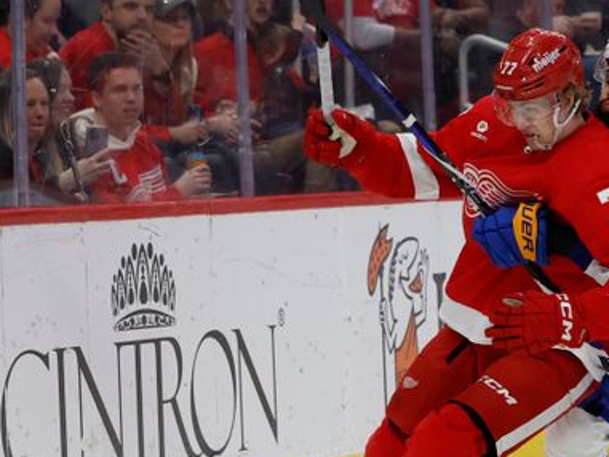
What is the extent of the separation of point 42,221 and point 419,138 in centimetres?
101

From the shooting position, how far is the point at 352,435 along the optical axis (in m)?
11.2

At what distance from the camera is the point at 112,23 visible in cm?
1018

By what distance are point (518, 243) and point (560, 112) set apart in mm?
294

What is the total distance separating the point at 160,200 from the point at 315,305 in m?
0.82

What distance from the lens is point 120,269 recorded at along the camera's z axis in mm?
9656

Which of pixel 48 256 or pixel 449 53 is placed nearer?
pixel 48 256

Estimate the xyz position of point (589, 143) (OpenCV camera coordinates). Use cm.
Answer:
(57, -17, 821)

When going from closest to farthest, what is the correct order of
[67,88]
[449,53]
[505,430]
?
1. [505,430]
2. [67,88]
3. [449,53]

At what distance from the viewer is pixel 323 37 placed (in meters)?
8.77

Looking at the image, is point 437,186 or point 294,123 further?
point 294,123

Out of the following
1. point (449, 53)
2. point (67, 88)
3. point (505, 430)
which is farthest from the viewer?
point (449, 53)

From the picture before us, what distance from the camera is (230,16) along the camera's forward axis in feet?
36.2

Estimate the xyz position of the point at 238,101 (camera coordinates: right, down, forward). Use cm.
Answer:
(-18, -34, 1108)

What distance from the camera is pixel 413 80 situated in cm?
1233

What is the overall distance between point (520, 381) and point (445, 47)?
423 centimetres

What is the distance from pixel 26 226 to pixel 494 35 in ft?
12.6

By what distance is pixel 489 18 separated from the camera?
1275 cm

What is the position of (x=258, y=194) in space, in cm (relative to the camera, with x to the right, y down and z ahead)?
(-12, -9, 1098)

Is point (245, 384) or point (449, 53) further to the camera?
point (449, 53)

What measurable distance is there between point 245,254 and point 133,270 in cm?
75

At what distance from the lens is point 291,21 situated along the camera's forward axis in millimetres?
11324

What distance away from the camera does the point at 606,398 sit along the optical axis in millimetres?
8885
